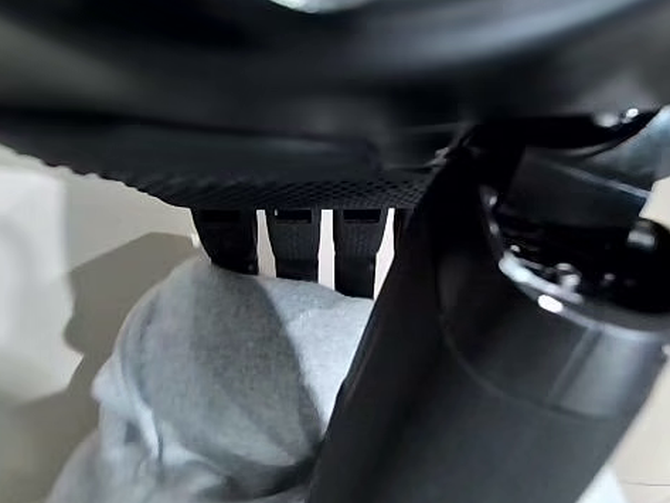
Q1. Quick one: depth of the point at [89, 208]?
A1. 165 mm

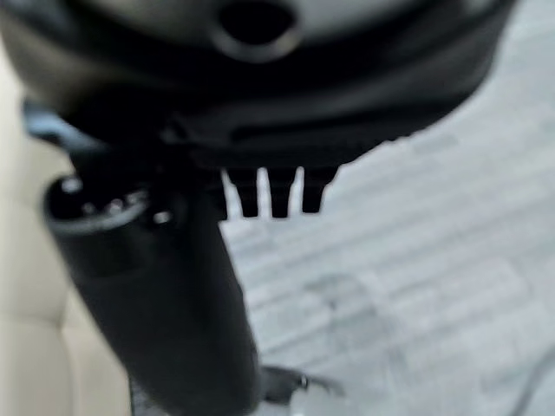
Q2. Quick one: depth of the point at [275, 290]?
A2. 607 mm

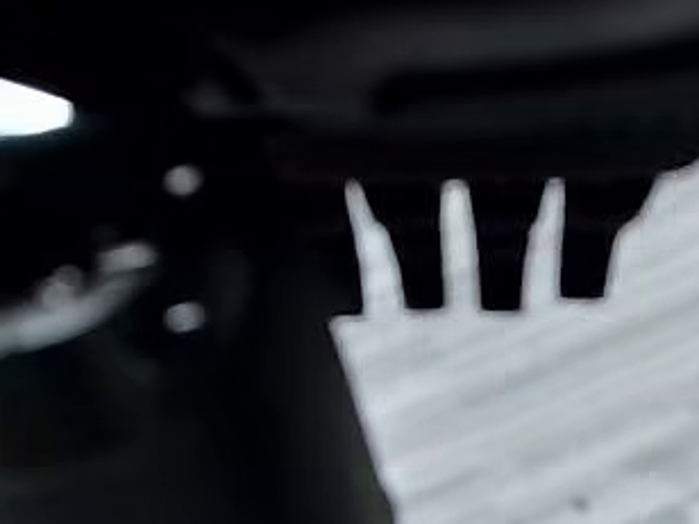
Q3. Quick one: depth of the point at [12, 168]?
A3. 68 mm

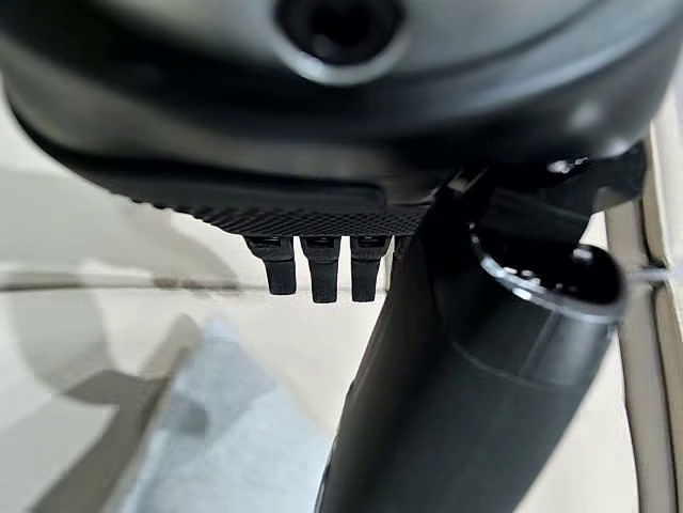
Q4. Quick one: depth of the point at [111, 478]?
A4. 200 mm

